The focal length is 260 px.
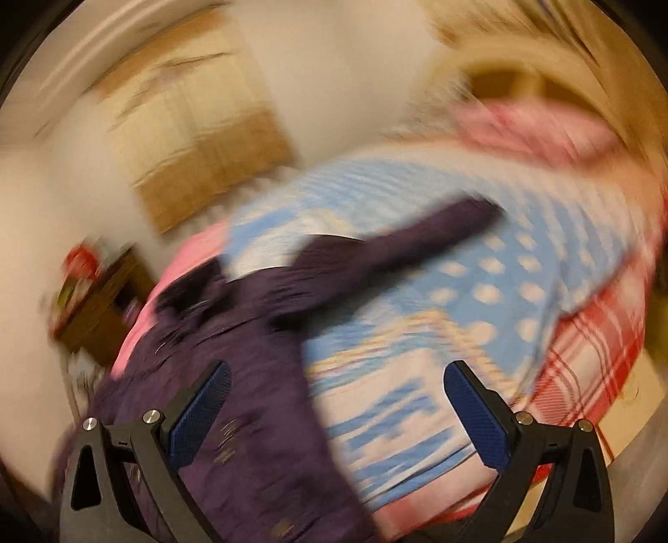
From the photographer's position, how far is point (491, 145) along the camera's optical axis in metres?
0.612

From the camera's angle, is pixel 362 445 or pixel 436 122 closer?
pixel 362 445

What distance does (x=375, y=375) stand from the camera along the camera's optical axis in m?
0.220

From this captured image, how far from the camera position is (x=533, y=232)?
0.905ft

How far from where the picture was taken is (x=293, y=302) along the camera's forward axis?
314 millimetres

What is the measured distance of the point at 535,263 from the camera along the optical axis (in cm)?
23.6

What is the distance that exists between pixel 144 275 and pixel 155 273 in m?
0.174

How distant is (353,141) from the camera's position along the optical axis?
2114 mm

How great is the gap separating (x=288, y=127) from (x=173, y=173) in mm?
1077

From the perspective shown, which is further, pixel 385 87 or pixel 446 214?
pixel 385 87

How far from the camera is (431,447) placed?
0.486 ft

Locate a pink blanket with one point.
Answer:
(534, 130)

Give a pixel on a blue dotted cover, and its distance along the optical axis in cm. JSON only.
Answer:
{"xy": [500, 284], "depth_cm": 23.8}

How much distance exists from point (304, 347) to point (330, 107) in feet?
7.622

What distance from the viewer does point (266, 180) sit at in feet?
6.818

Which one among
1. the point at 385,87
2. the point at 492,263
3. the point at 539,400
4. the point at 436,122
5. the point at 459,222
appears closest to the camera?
the point at 539,400

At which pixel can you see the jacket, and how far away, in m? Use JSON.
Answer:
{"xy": [234, 356], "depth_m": 0.301}

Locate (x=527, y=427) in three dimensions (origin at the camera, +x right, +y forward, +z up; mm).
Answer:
(60, 54, -44)

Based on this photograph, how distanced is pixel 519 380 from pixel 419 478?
107 mm

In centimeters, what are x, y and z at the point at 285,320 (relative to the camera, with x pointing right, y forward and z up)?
(-6.4, 31.7, -4.3)
